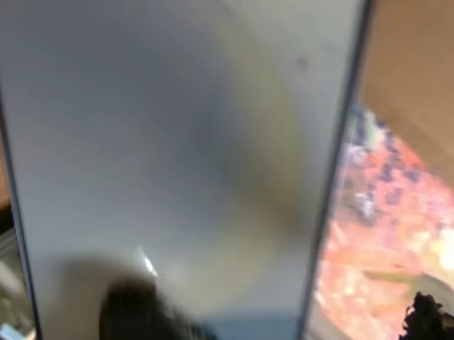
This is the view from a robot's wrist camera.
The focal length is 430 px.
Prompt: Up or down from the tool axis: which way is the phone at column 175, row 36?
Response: up

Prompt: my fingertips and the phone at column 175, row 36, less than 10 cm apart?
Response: yes

